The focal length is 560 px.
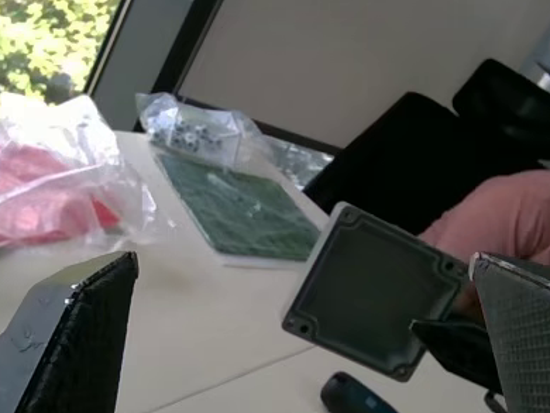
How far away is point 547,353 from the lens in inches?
3.11

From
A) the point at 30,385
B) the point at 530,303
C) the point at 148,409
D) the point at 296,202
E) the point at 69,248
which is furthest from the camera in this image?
the point at 296,202

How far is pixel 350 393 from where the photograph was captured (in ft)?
1.488

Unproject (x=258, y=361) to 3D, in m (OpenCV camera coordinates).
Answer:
(-0.014, 0.135, 0.477)

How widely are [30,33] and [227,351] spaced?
87.6cm

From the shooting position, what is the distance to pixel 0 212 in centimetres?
41.6

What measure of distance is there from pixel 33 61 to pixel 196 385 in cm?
91.2

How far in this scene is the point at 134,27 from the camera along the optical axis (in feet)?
3.538

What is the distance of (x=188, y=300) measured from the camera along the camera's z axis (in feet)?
1.649

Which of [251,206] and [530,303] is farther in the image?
[251,206]

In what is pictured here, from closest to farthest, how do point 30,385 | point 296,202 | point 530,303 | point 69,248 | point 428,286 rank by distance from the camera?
1. point 30,385
2. point 530,303
3. point 428,286
4. point 69,248
5. point 296,202

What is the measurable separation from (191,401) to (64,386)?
35.6cm

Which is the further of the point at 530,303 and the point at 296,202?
the point at 296,202

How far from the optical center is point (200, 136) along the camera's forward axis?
30.98 inches

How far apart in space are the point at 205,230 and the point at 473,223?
21.70 inches

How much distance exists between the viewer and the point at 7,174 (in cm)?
44.7

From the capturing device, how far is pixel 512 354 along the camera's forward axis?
0.300 ft

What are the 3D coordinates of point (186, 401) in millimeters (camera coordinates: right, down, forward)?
(-64, 142, 397)

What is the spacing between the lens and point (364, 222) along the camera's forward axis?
0.235 meters

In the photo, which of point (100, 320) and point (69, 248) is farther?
point (69, 248)

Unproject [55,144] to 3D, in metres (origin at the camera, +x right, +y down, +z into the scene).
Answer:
(-0.201, -0.057, 0.502)

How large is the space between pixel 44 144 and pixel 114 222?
9.4 centimetres

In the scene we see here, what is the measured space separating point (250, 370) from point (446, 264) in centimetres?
26.7
